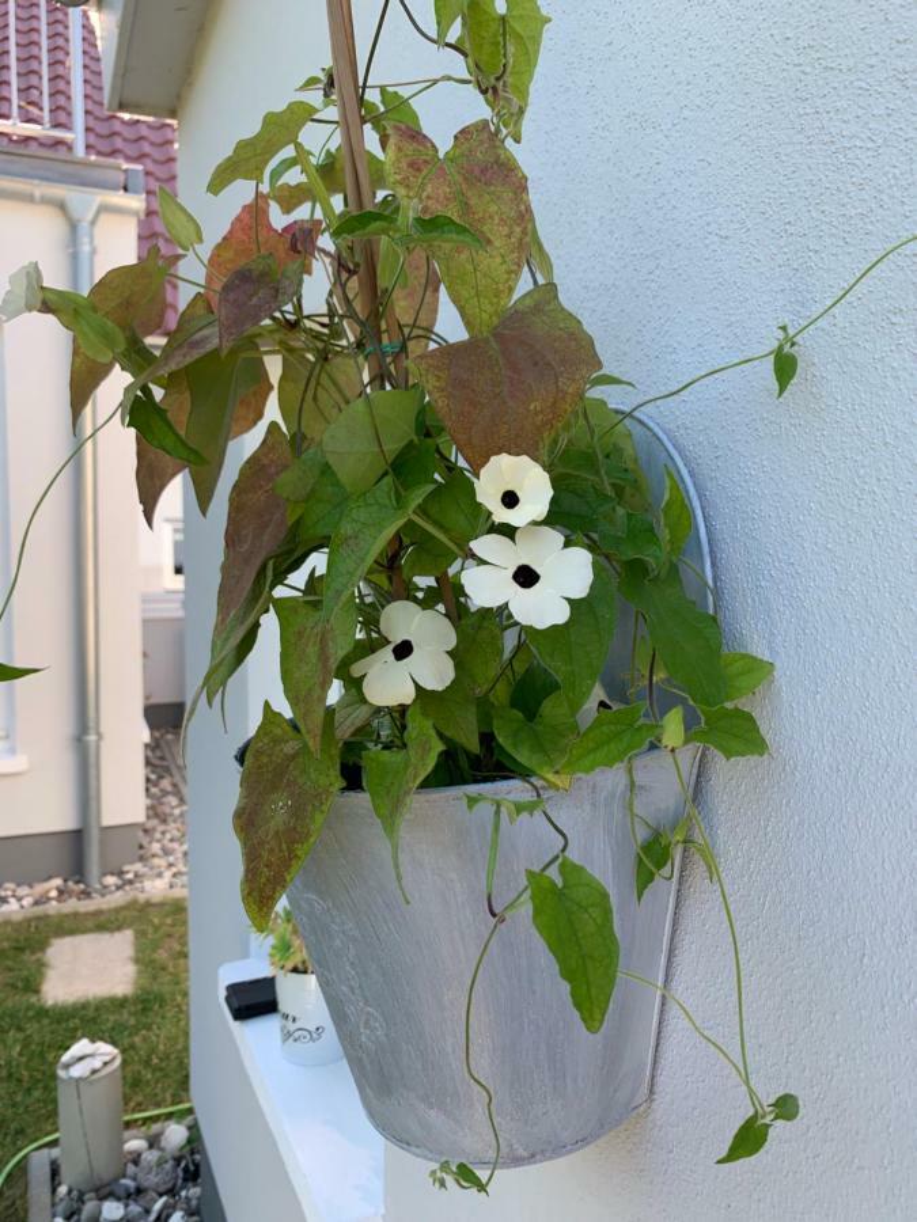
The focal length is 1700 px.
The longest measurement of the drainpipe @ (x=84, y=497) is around 2.42 m.
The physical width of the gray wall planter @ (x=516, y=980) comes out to 0.23 m.
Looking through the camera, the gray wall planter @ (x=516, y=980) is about 0.99 m away.
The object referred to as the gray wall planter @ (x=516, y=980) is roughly 0.44 m long.
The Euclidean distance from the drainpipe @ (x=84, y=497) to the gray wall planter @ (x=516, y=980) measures 3.93 m.
